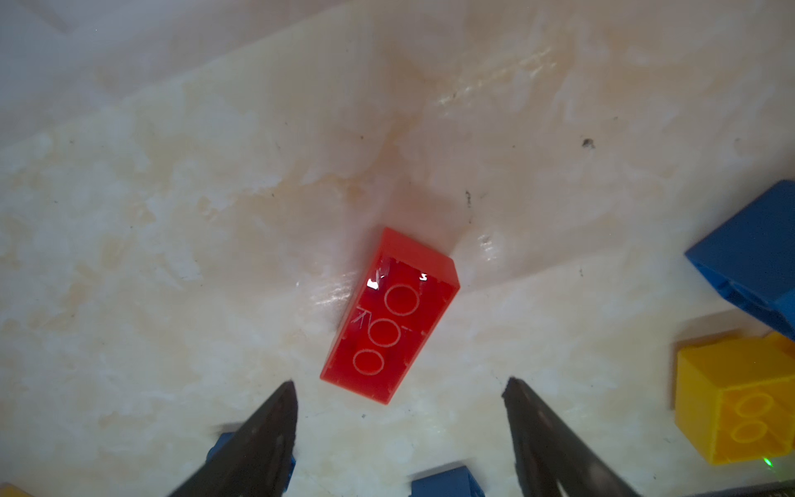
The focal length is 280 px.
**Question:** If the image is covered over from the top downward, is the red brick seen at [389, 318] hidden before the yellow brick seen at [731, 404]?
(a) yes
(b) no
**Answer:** a

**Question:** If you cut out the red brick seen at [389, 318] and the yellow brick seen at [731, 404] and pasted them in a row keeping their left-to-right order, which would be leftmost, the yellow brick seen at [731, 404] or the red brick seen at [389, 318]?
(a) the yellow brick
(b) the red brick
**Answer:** b

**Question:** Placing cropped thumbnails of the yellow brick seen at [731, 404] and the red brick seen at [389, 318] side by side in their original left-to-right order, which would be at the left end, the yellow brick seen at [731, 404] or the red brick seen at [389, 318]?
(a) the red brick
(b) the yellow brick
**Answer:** a

